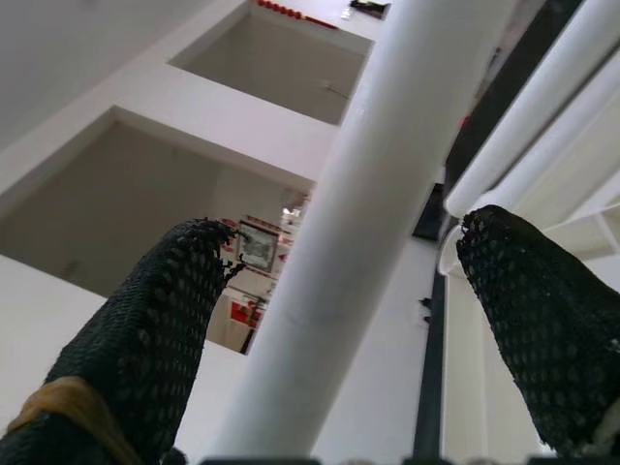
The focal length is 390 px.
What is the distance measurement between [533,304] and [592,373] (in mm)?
14

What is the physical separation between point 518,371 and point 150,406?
66 mm

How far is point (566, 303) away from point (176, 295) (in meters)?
0.07

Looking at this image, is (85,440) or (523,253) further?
(523,253)

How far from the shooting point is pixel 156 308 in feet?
0.21

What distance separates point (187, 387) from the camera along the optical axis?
72mm

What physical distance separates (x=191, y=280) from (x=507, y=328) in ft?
0.21

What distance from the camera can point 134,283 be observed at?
69 millimetres

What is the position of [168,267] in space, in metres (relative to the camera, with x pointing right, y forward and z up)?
(-0.026, 0.072, -0.007)

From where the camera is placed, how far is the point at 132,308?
0.208 feet

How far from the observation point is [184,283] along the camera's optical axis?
0.07 metres

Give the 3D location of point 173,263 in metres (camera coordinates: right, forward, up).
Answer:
(-0.026, 0.073, -0.006)

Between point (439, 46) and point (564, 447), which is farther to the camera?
point (439, 46)

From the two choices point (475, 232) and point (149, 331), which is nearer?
point (149, 331)

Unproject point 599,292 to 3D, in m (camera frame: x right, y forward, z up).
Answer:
(0.047, 0.063, -0.010)

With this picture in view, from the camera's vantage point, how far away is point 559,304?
0.07m

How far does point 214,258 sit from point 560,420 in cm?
7.1

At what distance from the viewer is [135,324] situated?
6.1 centimetres

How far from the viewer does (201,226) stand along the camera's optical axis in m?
0.09

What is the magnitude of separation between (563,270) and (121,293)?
0.08m

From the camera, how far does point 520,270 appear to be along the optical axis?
75mm
